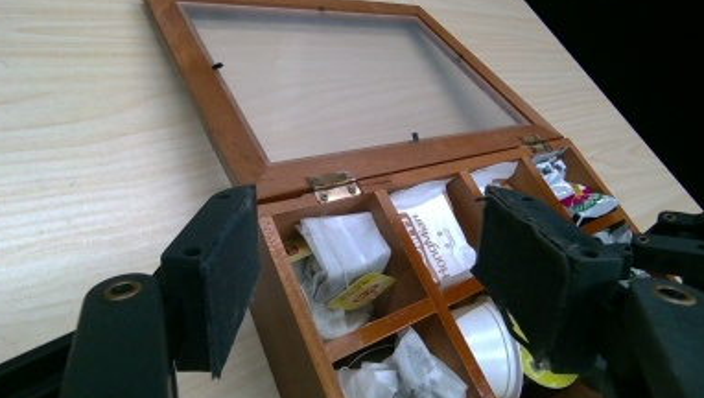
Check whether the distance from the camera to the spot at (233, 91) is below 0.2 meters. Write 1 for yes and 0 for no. 0
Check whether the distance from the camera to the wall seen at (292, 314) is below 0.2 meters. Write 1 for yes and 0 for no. 1
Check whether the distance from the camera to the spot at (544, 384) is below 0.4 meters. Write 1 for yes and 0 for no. 1
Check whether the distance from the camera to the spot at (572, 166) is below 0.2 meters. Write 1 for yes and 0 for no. 0
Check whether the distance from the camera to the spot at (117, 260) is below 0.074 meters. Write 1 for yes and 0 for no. 0
